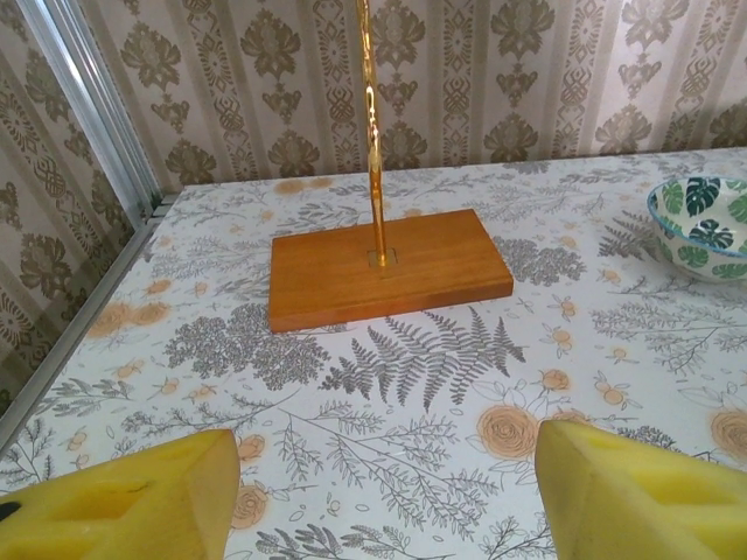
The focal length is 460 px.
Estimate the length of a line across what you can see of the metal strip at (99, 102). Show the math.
Physical size ~ 5.1 cm
Edge pixels: (77, 115), (116, 94)
Size in pixels = sqrt((116 - 77)**2 + (115 - 94)**2) = 44 px
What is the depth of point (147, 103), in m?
0.562
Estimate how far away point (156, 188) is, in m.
0.635
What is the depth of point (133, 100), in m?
0.560
